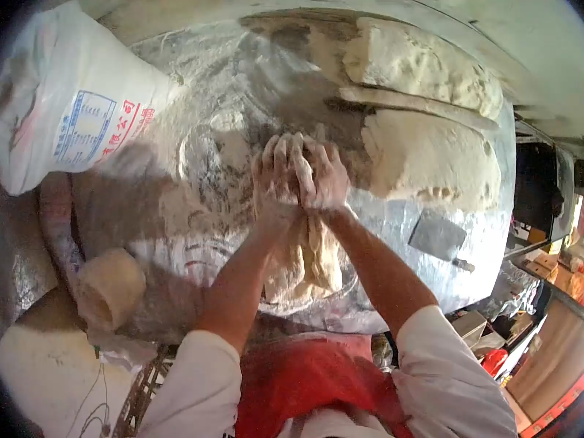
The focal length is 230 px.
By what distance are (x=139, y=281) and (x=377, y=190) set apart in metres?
0.560

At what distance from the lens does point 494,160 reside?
0.356 metres

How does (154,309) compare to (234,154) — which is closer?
(234,154)

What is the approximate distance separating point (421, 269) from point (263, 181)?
0.453 metres

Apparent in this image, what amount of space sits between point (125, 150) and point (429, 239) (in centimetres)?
74.8

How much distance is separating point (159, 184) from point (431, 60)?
58.7cm

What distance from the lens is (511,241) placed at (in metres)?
1.312

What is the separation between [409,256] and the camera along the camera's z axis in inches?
19.62

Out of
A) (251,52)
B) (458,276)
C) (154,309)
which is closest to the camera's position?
(251,52)

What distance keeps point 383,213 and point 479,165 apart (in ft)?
0.804

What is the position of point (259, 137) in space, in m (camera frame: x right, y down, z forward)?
(-0.062, -0.154, 0.404)

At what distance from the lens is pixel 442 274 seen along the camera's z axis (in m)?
0.514

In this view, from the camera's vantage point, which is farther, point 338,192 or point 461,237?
point 461,237

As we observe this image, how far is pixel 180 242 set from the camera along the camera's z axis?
435mm

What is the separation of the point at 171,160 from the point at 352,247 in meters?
0.382

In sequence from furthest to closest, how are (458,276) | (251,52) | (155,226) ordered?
(458,276) > (155,226) > (251,52)

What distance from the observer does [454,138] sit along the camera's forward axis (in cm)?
32.1

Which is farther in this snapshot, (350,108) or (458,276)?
(458,276)

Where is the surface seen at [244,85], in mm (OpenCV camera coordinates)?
(-96, -261, 377)

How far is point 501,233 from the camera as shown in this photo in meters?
0.517

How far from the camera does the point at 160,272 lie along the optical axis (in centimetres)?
44.4

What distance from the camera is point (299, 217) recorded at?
1.369 feet

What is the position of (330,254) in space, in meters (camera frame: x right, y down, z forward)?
(0.078, 0.072, 0.445)
